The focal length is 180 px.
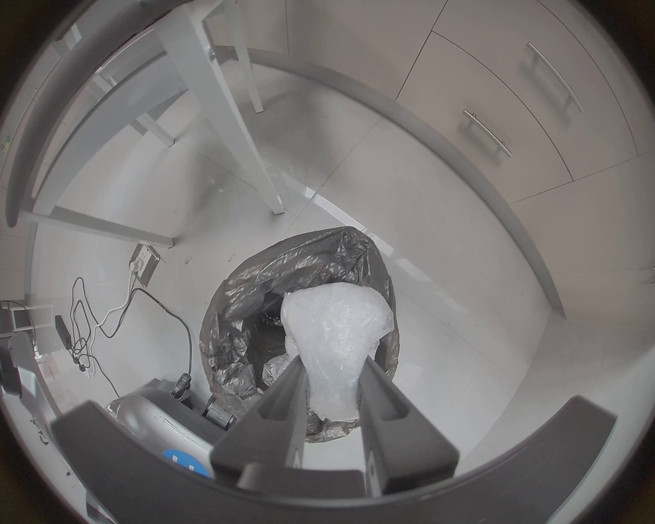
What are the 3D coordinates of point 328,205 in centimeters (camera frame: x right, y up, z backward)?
(0.3, 14.4, -44.3)

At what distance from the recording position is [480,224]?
48.3 centimetres

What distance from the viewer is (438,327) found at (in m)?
0.450

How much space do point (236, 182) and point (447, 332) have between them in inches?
29.42

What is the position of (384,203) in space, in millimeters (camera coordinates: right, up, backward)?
(157, 161, -456)

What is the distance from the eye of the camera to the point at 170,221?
400 mm

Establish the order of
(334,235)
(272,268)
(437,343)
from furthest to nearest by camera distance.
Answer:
(437,343) → (334,235) → (272,268)

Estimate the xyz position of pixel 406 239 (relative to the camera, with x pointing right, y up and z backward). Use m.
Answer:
(0.214, 0.061, -0.455)

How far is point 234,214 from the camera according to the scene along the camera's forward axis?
1.375 feet

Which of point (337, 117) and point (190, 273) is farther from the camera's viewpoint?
point (337, 117)

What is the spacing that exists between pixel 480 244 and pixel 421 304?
31.0cm

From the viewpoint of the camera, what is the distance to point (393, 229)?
45.4 centimetres

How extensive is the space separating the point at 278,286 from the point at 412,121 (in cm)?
61.7

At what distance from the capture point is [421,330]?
0.445 metres

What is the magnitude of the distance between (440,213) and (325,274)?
47.9 centimetres

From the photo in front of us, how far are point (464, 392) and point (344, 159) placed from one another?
0.881 m

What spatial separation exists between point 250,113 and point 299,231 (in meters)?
0.446

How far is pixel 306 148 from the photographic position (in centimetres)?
44.8

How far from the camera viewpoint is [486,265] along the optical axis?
47.6 centimetres

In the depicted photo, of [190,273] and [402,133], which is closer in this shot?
[190,273]

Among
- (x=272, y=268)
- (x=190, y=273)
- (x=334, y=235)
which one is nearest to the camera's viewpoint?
(x=272, y=268)

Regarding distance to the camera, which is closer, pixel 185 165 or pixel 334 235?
pixel 334 235

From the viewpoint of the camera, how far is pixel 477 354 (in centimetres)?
45.7
